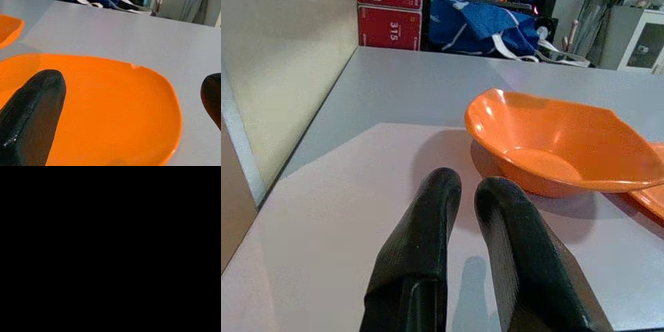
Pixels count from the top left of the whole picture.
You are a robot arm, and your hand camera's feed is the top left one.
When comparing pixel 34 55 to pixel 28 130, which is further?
pixel 34 55

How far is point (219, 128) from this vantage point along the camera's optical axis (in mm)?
94

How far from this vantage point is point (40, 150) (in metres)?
0.077

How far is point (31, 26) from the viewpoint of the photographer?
46.7 cm

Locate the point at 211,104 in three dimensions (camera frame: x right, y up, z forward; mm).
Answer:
(45, -9, 96)

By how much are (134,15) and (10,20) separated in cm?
51.8

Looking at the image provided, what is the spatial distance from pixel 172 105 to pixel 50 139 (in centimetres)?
18.7

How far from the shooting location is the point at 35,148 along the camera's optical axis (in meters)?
0.073

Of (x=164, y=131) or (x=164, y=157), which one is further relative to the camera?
(x=164, y=131)

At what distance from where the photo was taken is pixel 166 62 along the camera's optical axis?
0.407 meters

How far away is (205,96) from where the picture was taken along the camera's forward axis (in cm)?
10.1

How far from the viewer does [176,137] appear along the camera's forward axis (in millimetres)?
209

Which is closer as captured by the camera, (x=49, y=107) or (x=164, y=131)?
(x=49, y=107)

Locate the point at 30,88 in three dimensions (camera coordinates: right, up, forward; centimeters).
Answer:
(-2.8, -0.2, 7.9)

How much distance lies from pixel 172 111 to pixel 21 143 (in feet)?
0.656

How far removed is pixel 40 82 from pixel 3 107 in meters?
0.016

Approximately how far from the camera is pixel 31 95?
0.075 metres

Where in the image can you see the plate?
[93,118]
